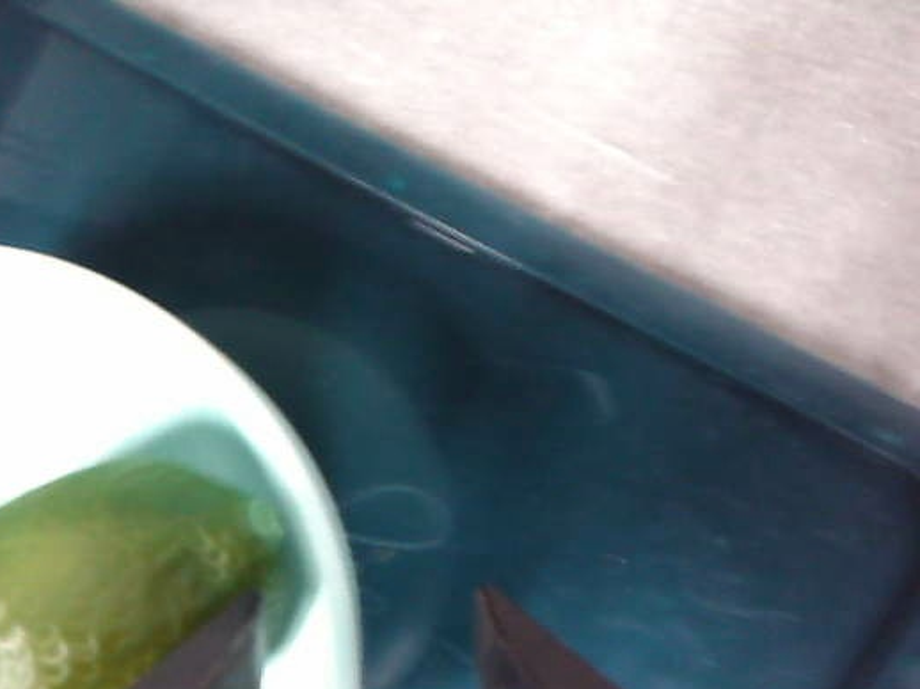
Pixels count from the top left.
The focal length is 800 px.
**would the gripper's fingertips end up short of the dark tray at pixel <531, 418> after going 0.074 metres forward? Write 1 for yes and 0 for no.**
0

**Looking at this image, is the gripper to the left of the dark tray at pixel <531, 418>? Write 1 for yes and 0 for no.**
1

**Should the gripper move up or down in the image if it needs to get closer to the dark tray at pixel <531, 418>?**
Up.

